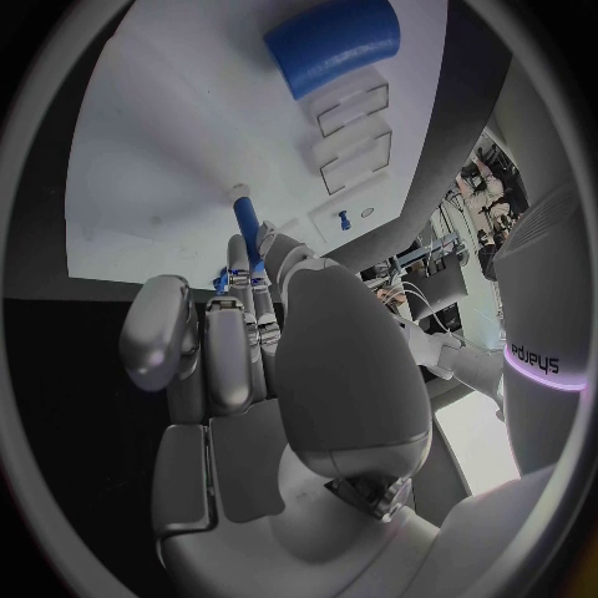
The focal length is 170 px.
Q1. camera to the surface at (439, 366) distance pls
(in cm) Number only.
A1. 34.5

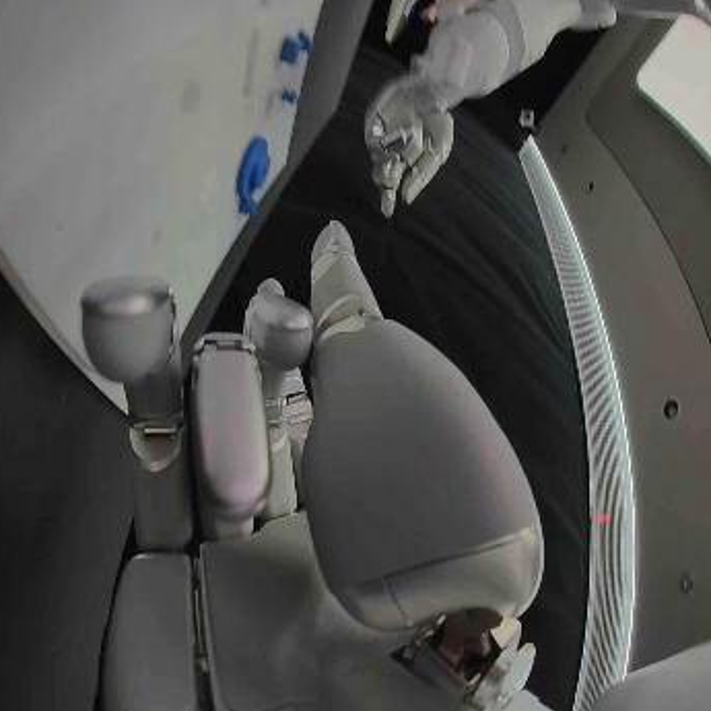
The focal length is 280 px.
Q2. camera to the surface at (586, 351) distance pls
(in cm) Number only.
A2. 145.1

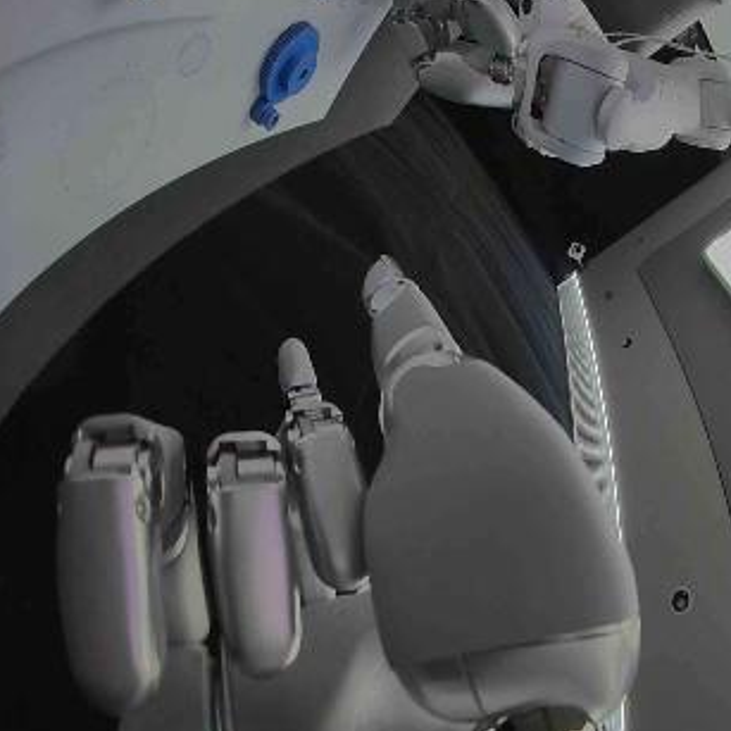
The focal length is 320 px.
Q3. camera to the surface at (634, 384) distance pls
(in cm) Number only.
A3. 162.1

